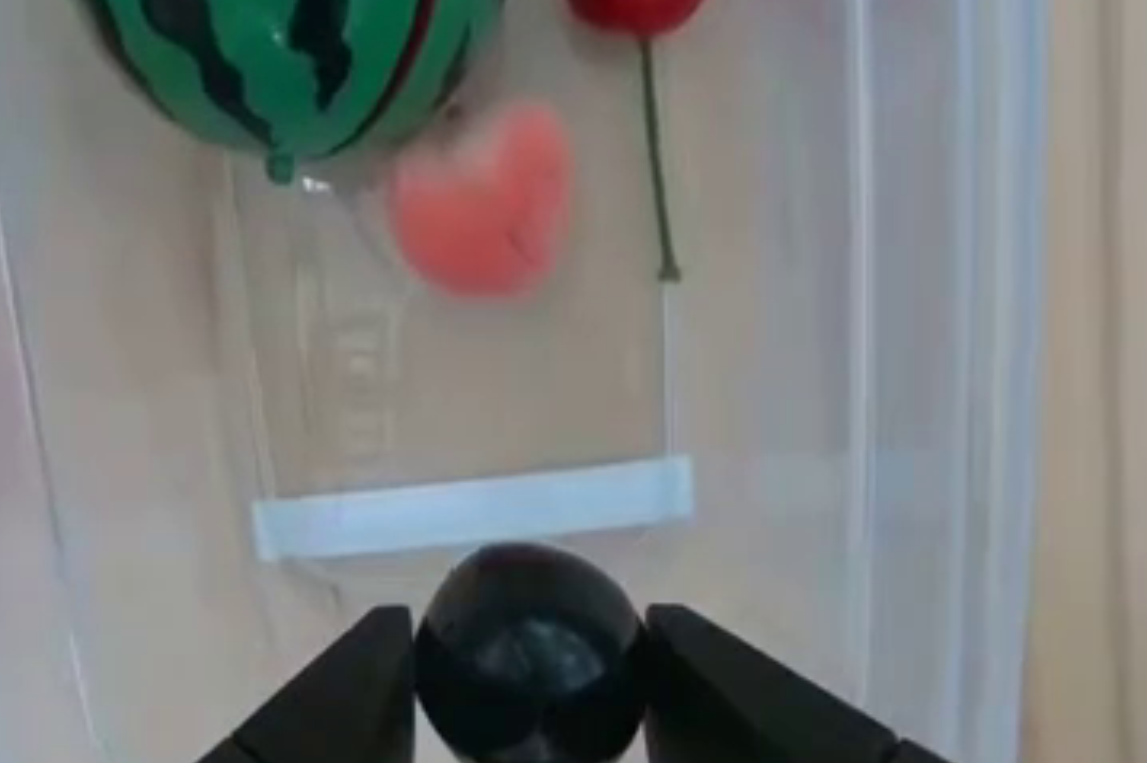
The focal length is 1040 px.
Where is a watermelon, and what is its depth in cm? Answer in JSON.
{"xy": [285, 7], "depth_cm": 12.5}
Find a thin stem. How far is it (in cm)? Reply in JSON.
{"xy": [656, 151], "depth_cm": 18.1}
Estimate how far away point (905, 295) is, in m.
0.184
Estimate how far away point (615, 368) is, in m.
0.189
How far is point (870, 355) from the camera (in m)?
0.187
